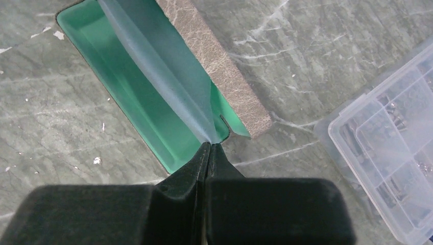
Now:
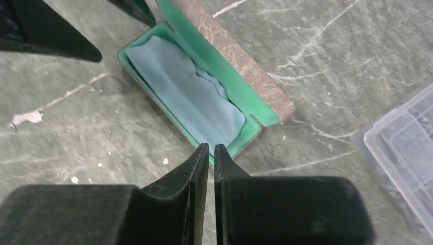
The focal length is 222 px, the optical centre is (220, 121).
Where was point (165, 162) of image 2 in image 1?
[96, 161]
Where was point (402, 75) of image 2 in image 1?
[372, 55]
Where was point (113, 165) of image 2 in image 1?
[26, 168]
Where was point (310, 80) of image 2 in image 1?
[273, 59]
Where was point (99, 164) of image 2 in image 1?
[7, 168]
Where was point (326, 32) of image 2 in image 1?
[292, 2]
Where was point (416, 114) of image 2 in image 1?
[384, 99]
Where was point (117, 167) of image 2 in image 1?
[32, 170]
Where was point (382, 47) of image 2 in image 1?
[354, 21]
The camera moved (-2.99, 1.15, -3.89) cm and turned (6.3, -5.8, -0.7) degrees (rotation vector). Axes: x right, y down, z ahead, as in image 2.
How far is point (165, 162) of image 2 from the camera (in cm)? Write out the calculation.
Match in image 1: (96, 161)
Lens distortion: small
With the camera's turn undone = (96, 161) rotated by (-6.3, 5.8, 0.7) degrees = (121, 183)
Parallax in x = 121 - 165 = -44 px
Pixels from centre = 121 - 220 = -99 px
Depth = (focal length · move right - pixels from centre · move ahead) / parallax = (222 · (-2.99) - (-99) · (-3.89)) / (-44) = (-663.78 - 385.11) / (-44) = -1048.89 / (-44) = 23.8 cm
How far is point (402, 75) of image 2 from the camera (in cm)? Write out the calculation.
Match in image 1: (372, 55)
Lens distortion: small
With the camera's turn undone = (372, 55) rotated by (-6.3, 5.8, 0.7) degrees = (403, 79)
Parallax in y = 79 - 75 = 4 px, too small to triangulate
Depth ≈ 26.4 cm
